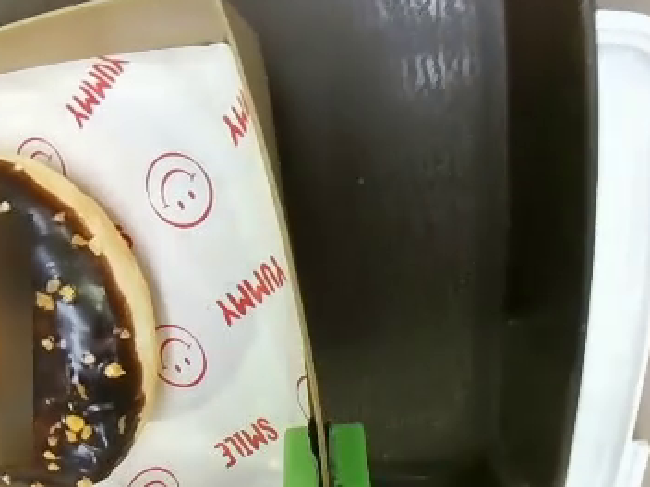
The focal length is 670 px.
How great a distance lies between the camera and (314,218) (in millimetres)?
224

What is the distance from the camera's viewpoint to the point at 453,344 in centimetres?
23.0

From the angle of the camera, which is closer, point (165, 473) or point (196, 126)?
point (196, 126)

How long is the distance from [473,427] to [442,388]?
0.020 metres

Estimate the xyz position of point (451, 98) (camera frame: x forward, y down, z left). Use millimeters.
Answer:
(203, -45, -40)

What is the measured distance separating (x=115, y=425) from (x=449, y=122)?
5.22 inches

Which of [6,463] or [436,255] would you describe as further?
[436,255]

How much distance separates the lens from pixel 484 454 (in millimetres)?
241

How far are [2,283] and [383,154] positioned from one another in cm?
12.2

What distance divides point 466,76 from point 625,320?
0.274 metres

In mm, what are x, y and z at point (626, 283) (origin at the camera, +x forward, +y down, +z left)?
(399, 23, -194)

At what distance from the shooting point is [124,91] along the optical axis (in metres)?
0.150

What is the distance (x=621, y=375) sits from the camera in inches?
16.41

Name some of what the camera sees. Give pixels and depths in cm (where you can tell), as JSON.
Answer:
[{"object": "chocolate donut", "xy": [74, 323], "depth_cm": 13.9}, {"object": "cardboard boat", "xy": [229, 82]}]

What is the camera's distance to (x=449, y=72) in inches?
7.92

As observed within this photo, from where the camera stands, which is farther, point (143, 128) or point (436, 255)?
point (436, 255)

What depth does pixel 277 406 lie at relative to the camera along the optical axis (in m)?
0.163

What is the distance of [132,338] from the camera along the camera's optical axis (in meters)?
0.144
